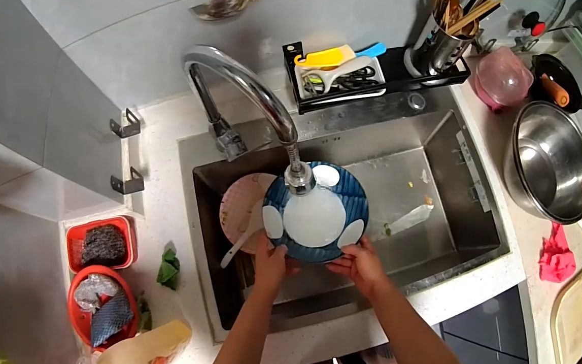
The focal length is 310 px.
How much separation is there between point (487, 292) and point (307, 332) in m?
0.40

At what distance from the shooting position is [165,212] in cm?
63.7

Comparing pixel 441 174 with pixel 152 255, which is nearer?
pixel 152 255

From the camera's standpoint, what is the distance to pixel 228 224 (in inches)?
30.02

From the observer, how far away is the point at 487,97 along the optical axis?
662 millimetres

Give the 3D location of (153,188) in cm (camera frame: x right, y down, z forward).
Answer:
(-30.7, 1.5, 65.1)

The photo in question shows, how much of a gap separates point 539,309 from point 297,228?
0.63 meters

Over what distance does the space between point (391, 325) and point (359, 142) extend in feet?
1.62

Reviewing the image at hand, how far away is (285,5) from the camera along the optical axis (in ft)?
1.62

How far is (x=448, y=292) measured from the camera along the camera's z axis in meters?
0.56

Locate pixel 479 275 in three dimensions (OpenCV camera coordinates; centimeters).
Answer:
(41.0, 20.9, 57.3)

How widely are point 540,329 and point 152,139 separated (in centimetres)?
106.1

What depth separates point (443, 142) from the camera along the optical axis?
2.543 ft

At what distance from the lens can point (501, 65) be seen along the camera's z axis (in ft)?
2.06

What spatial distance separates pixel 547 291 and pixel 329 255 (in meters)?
0.58

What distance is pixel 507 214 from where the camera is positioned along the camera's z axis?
0.62 metres

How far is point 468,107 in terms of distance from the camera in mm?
685

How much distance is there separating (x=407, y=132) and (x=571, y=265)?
61.0 cm

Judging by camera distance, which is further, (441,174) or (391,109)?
(441,174)

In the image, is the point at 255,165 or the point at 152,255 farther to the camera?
the point at 255,165

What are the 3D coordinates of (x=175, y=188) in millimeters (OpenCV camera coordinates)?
(-252, 15, 653)
